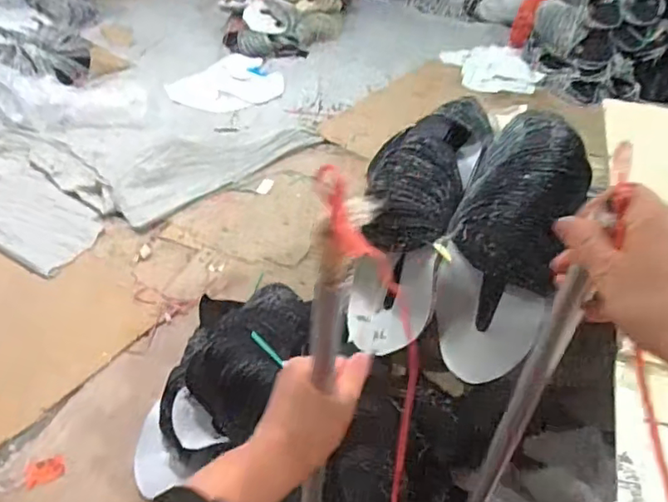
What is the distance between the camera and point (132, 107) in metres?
2.09

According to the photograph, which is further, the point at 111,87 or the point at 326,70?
the point at 326,70

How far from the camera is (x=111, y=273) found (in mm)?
1513

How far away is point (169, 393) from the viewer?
1140 mm

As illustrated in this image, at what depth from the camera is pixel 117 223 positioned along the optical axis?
164.9 centimetres

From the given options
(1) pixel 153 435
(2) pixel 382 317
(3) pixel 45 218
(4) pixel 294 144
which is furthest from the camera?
(4) pixel 294 144

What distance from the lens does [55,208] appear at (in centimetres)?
166.8

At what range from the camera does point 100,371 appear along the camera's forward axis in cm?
127.4

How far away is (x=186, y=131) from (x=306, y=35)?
0.93 metres

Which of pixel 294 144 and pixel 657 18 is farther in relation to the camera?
pixel 657 18

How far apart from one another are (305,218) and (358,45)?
1.39 m

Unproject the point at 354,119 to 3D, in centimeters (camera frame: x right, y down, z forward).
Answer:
(7.9, -50.8, 216.7)

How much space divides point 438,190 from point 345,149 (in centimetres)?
105.8

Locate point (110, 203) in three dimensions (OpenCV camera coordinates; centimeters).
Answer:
(-66.7, -14.3, 167.8)

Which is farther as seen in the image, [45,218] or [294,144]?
[294,144]

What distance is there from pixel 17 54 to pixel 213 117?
2.567 ft

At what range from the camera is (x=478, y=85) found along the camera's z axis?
2421 mm

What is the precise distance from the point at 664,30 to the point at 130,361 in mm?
2313

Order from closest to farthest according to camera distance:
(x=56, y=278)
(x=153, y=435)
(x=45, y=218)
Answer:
(x=153, y=435)
(x=56, y=278)
(x=45, y=218)

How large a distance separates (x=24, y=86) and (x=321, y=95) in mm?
1105

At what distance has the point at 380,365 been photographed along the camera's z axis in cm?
98.3

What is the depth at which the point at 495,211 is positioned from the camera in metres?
0.89

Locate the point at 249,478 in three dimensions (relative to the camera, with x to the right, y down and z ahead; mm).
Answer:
(-58, 157, 387)
